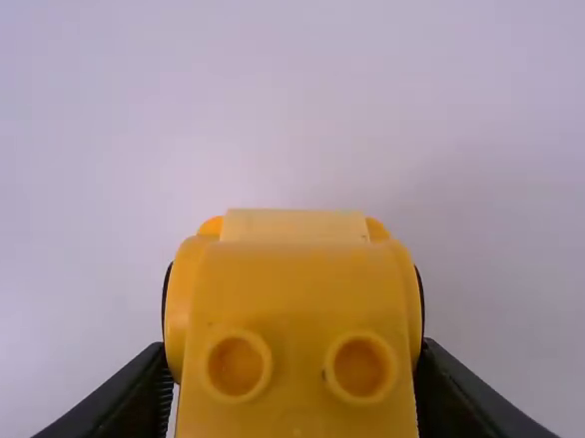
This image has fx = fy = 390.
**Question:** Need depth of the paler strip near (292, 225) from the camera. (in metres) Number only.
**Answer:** 0.090

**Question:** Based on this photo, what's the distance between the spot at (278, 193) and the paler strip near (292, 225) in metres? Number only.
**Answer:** 0.084

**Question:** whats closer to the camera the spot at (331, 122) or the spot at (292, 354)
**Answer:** spot at (292, 354)

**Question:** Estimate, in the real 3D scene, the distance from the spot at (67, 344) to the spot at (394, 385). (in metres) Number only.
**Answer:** 0.167

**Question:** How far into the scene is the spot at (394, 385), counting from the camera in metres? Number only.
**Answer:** 0.064

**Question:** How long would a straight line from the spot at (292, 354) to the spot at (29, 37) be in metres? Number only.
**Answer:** 0.204

